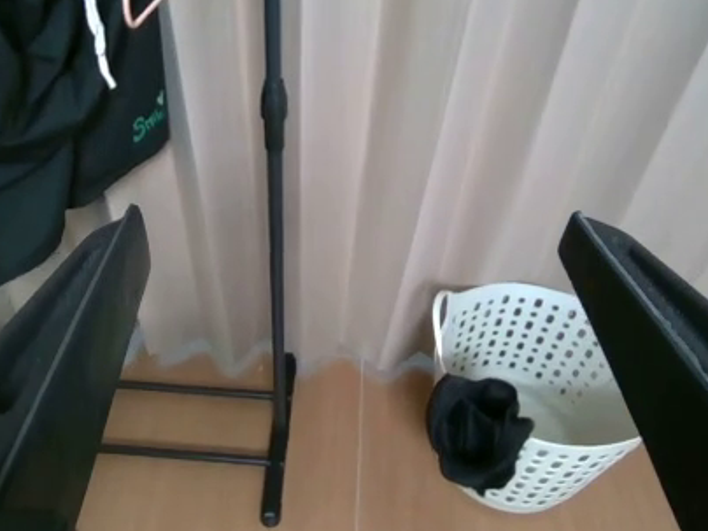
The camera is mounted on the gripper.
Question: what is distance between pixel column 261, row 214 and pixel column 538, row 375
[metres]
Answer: Around 0.759 m.

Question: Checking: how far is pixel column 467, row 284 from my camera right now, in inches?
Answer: Around 48.1 in.

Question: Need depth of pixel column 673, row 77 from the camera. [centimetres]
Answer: Around 84.0 cm.

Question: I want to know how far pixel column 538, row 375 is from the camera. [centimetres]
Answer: Around 136.7 cm.

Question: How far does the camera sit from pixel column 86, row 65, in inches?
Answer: Around 27.6 in.

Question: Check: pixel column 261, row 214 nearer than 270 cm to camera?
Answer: Yes.

